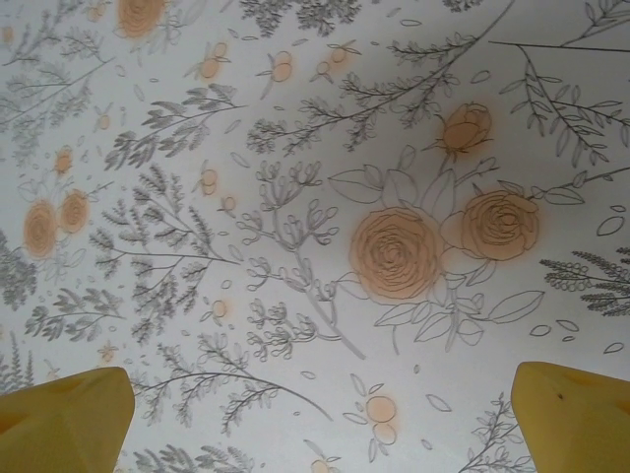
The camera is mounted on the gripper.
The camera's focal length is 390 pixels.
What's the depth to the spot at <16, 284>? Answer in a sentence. It's about 0.287 meters away.
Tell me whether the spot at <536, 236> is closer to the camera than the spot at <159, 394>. yes
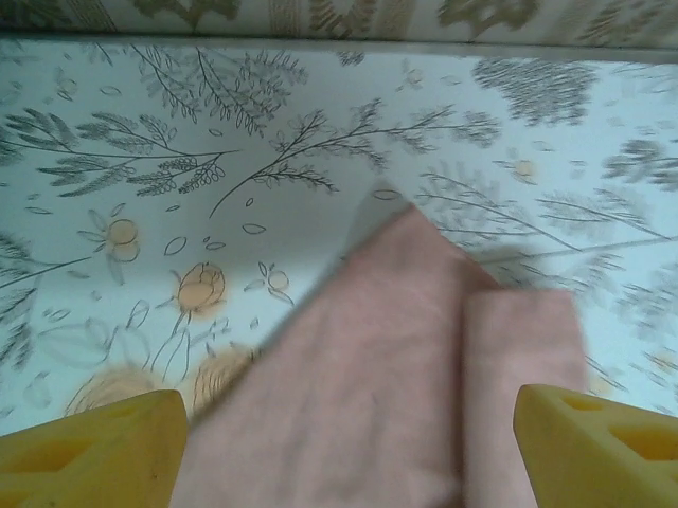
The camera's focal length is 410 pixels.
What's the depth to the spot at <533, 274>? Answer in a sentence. It's about 0.174 meters away.
